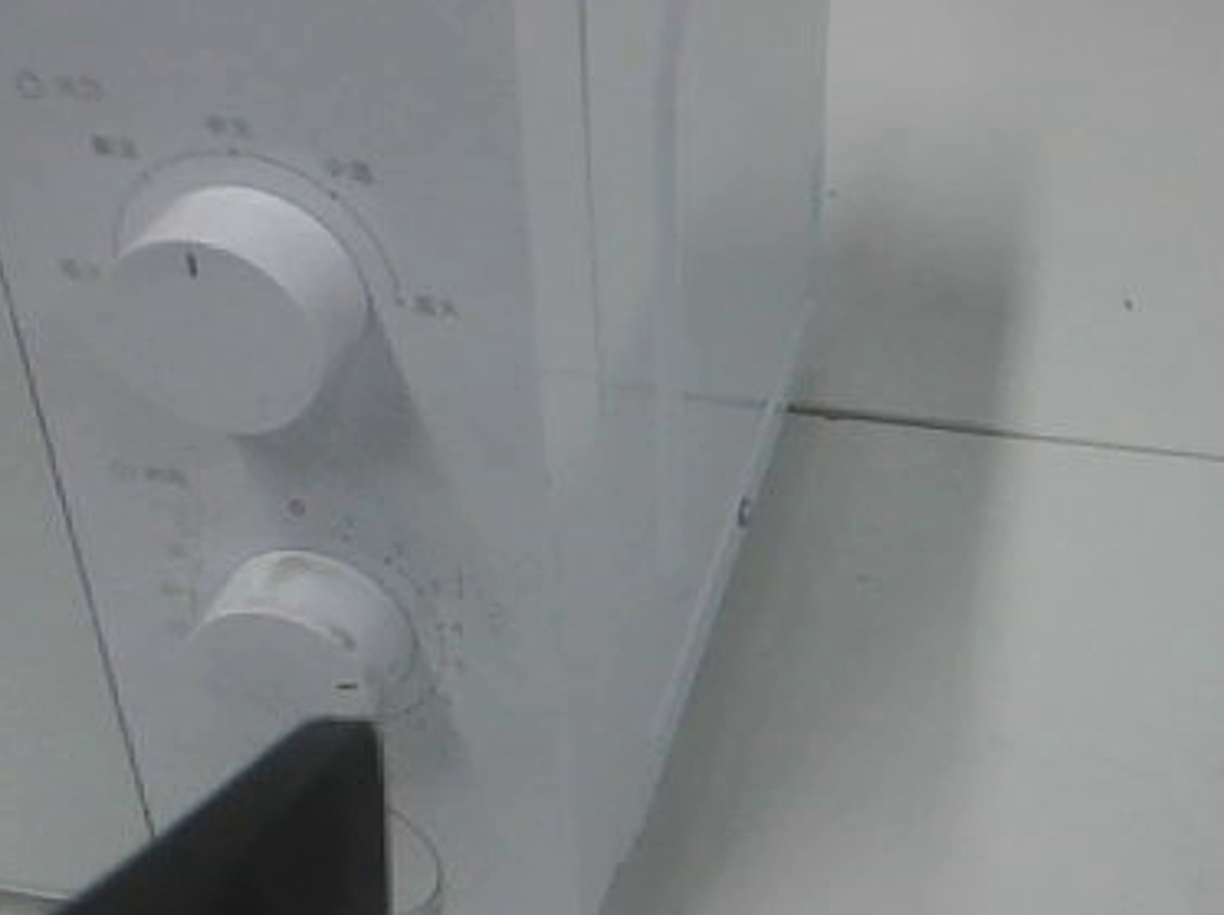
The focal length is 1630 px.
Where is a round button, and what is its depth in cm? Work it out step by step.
Location: (234, 306)
Edges: (165, 406), (298, 207)
Size in the image = sqrt((298 - 165)^2 + (406 - 207)^2) = 239 px
True size: about 4.0 cm
Distance from the camera = focal length * true size / size in the image = 1630 * 4.0 / 239 = 27.3 cm
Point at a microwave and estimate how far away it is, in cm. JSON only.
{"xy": [300, 77], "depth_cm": 25.0}
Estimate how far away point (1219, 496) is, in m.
0.548
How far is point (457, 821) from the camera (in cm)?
33.5
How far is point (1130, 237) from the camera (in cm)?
70.2
